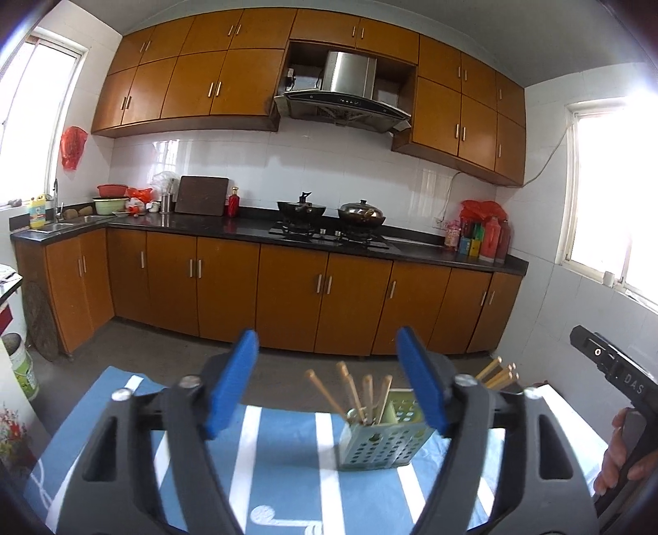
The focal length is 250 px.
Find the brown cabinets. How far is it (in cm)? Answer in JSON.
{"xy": [288, 288], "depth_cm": 143.2}
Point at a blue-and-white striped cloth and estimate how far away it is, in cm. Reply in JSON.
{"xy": [284, 457], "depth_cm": 32.3}
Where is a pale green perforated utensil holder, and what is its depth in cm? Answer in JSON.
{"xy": [381, 443], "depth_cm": 28.7}
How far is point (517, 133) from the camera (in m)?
1.451
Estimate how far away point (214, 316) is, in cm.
144.6
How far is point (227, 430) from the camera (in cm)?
34.8
